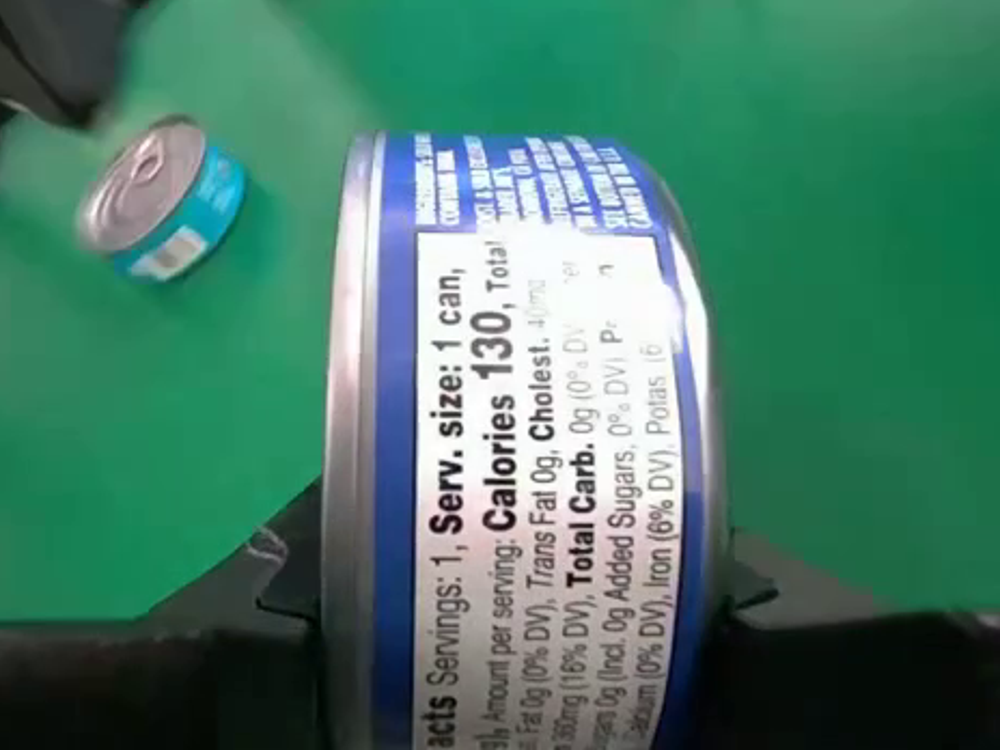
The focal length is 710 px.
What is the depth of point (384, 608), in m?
0.055
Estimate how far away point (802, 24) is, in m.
0.240
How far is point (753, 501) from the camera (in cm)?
18.1
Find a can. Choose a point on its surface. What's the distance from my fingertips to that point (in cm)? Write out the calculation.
Where the fingertips would meet: at (490, 477), depth: about 10.9 cm
Can: at (526, 498), depth: about 5.4 cm
Forward = object depth - fingertip depth = 5.4 - 10.9 = -5.5 cm
Right of the fingertips: about -0.3 cm
Down from the fingertips: about -0.8 cm
Distance = sqrt(forward^2 + right^2 + down^2) = sqrt((-5.5)^2 + (-0.3)^2 + (-0.8)^2) = 5.6 cm
